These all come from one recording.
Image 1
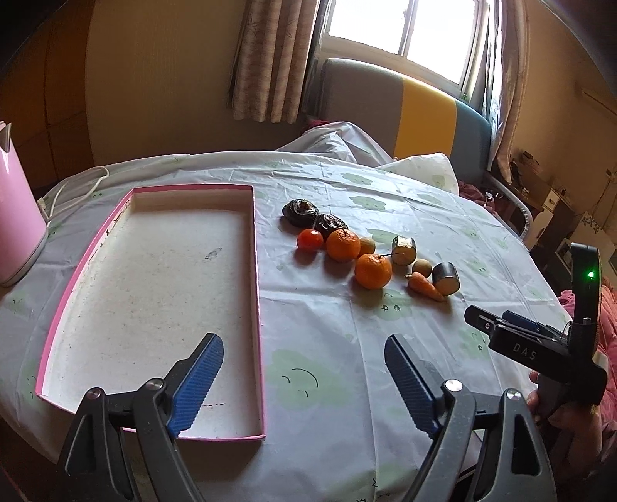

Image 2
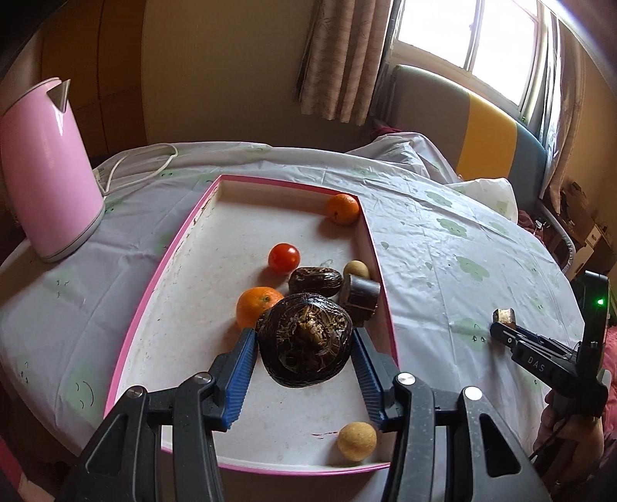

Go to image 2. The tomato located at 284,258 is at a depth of 21.0 cm.
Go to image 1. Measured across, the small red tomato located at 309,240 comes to 3.1 cm.
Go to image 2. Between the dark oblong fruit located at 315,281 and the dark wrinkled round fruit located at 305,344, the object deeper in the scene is the dark oblong fruit.
